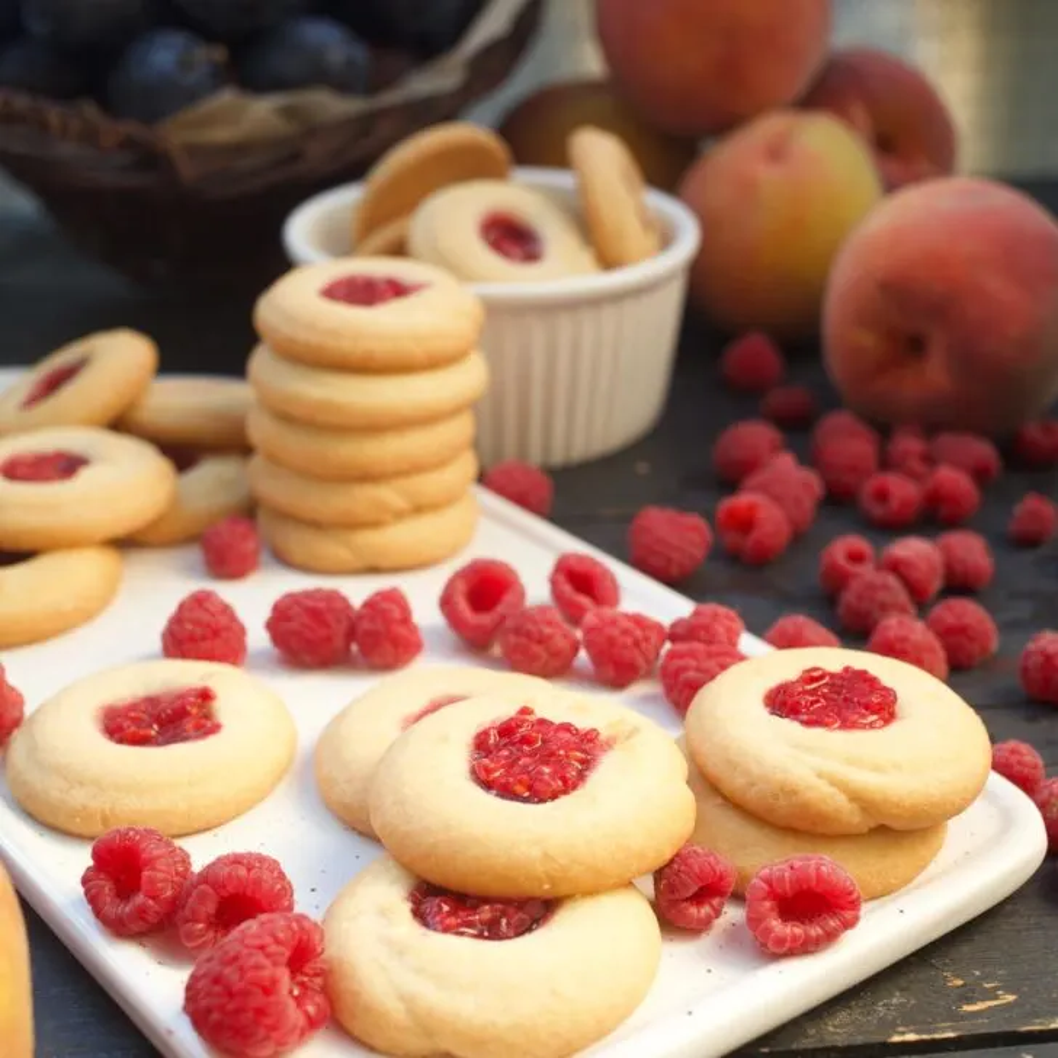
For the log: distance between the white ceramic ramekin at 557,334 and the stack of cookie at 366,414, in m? Roughly 0.085 m
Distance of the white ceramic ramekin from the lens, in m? Roughly 0.568 m
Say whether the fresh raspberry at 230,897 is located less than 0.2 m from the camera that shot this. No
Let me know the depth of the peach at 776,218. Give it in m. Roughly 0.639 m
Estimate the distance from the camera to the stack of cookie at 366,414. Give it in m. Roughly 0.497 m
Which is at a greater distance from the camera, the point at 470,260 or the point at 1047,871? The point at 470,260
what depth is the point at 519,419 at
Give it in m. Roughly 0.581 m
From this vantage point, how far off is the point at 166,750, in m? Roughly 0.424 m
